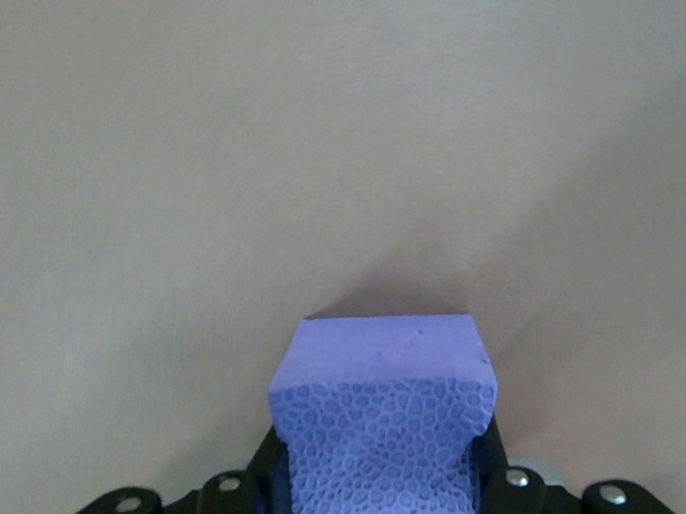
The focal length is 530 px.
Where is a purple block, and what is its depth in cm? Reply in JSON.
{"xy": [382, 402], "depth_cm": 13.2}
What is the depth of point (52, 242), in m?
0.177
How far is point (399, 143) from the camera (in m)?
0.179
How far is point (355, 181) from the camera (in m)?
0.180
